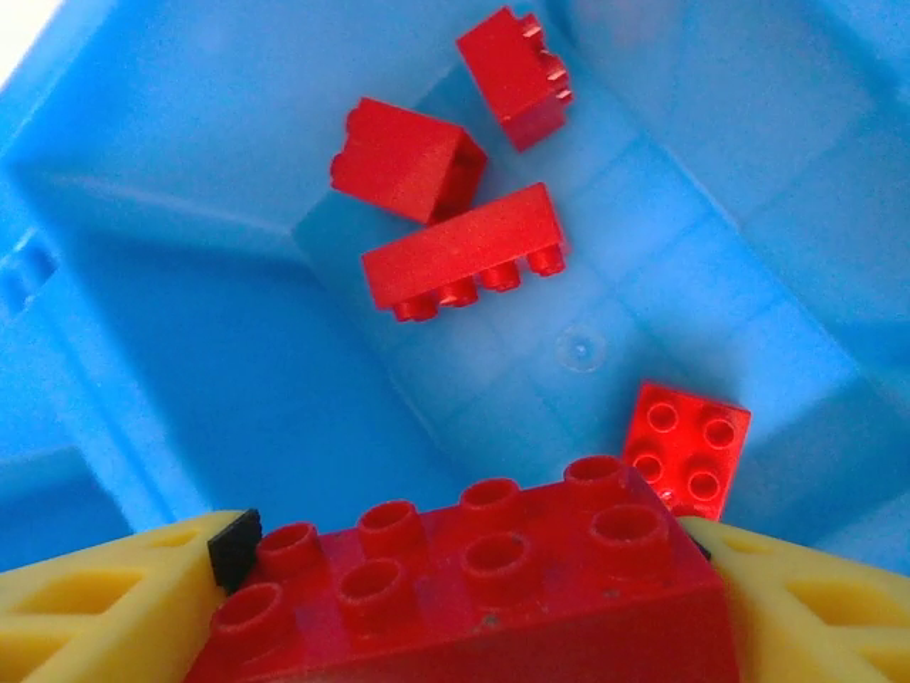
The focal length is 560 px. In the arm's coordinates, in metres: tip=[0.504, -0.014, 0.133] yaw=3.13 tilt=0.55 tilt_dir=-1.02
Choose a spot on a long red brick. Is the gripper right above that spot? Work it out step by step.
Long red brick: at (469, 598)
Going straight down, the gripper lands at: (460, 541)
Error right in the image ≈ 0.009 m
Error up in the image ≈ 0.004 m
Image right, in the arm's axes = (cos(yaw), sin(yaw)) = (cos(3.13), sin(3.13)) = (-1.000, 0.012)
Image up, in the arm's axes = (-sin(yaw), cos(yaw)) = (-0.012, -1.000)
Move = error right × image right + error up × image up = 0.009 × (-1.000, 0.012) + 0.004 × (-0.012, -1.000) = (-0.009, -0.004) m
Goal = tip + move = (0.504, -0.014) + (-0.009, -0.004) = (0.495, -0.018) m
Distance to move = √((-0.009)² + (-0.004)²) = 0.010 m
Lined up (within 0.02 m)? 0.010 < 0.02, so yes
